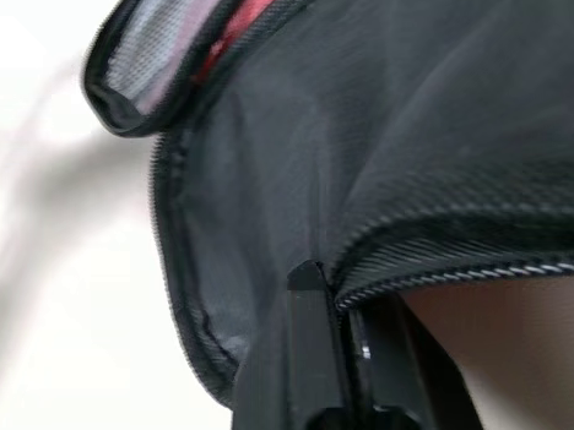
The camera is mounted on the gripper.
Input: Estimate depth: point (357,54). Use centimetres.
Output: 13.0 centimetres
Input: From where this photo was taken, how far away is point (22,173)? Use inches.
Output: 12.7 inches
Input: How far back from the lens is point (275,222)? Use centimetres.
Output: 12.7 centimetres
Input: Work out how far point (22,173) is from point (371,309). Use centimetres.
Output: 31.7 centimetres
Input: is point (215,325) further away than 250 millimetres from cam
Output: no
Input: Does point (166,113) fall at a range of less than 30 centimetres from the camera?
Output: yes
